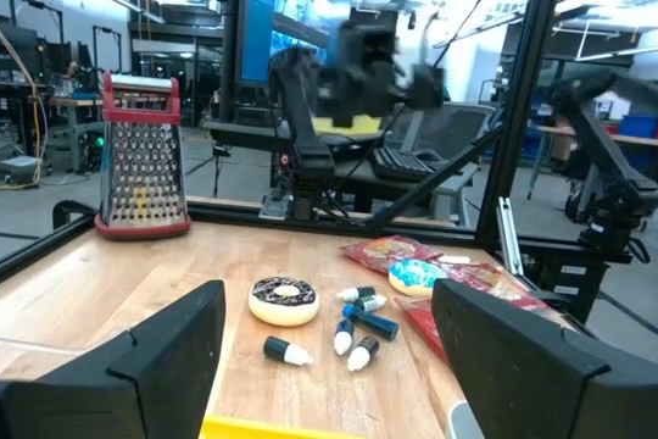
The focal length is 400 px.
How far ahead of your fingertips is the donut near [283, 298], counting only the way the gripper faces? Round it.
12 inches

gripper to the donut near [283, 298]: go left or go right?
left

